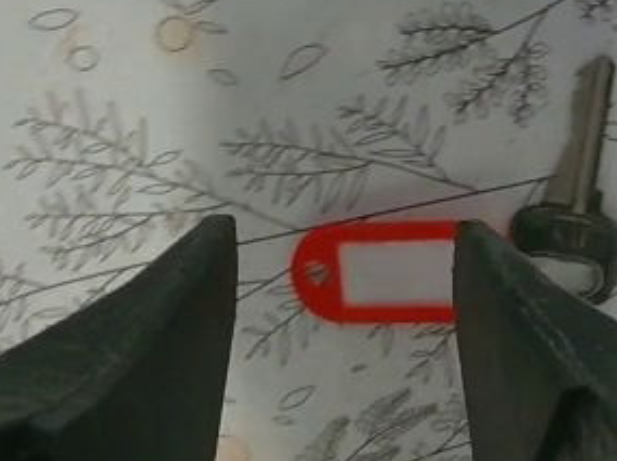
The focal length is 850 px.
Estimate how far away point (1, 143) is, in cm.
19.6
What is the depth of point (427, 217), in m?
0.18
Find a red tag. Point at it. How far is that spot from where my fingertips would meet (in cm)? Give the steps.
Where the fingertips would meet: at (343, 241), depth ≈ 14.9 cm
Red tag: at (356, 271), depth ≈ 18.4 cm
Forward = object depth - fingertip depth = 18.4 - 14.9 = 3.5 cm
Right of the fingertips ≈ 0.3 cm
Down from the fingertips ≈ 1.1 cm
Distance = √(forward² + right² + down²) = √(3.5² + 0.3² + 1.1²) = 3.7 cm
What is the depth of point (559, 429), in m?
0.07
